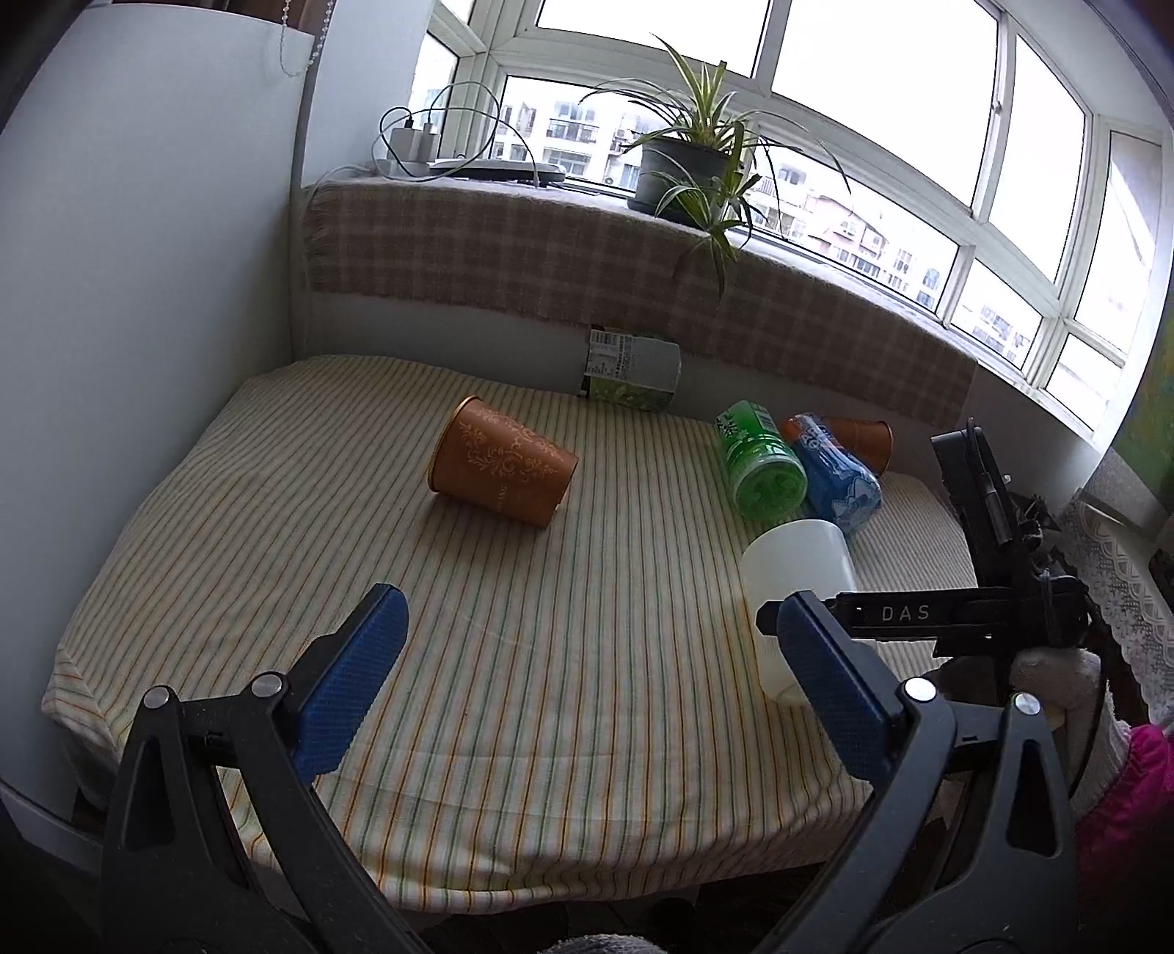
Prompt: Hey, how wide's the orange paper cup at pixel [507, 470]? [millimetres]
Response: 60 mm

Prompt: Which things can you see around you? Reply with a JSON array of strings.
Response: ["orange cups", "green bottle", "blue bottle", "white cylindrical container", "carton", "striped cloth", "potted plant", "windows", "charger and cables", "gripper fingers"]

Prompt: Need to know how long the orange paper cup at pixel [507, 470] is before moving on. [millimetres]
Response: 86 mm

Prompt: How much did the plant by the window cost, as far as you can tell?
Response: I can't tell what the plant cost from this photo.

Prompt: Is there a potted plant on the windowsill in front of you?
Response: Yes, a potted plant with long, thin leaves is on the windowsill.

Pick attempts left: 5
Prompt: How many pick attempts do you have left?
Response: 5 pick attempts

